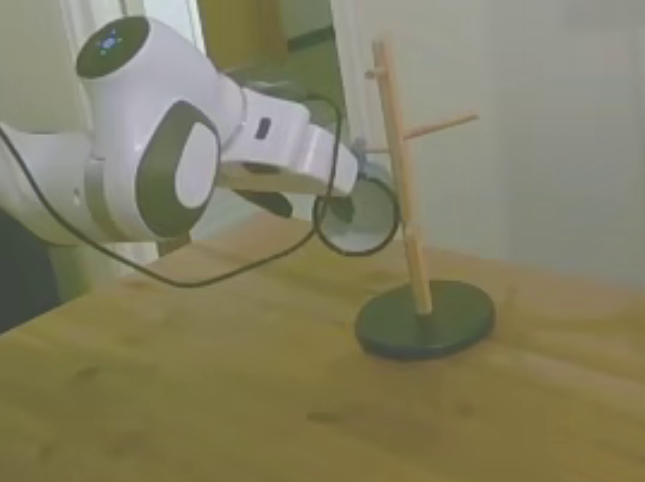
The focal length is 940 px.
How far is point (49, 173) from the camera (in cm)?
74.8
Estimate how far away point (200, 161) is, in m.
0.75
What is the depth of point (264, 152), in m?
0.82
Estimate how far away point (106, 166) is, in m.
0.72
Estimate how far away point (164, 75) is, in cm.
74.5
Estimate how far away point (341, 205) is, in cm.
95.5
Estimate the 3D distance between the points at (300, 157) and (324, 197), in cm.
10.2
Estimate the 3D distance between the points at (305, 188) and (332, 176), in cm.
5.0
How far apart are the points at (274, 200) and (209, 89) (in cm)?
25.3
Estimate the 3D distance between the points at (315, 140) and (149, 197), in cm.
18.0
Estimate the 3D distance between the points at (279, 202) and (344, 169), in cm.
17.4
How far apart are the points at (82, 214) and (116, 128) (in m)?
0.07
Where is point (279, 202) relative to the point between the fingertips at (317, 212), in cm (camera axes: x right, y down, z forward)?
-4.2, -1.0, 0.6
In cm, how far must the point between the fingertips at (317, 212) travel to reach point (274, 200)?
4.8
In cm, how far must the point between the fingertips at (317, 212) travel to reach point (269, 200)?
5.3
